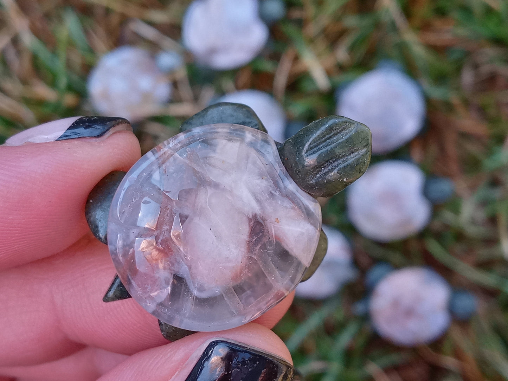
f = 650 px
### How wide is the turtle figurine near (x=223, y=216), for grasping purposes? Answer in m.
0.031 m

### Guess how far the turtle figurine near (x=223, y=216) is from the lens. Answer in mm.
102 mm

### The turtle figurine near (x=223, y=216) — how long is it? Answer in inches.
1.9 in

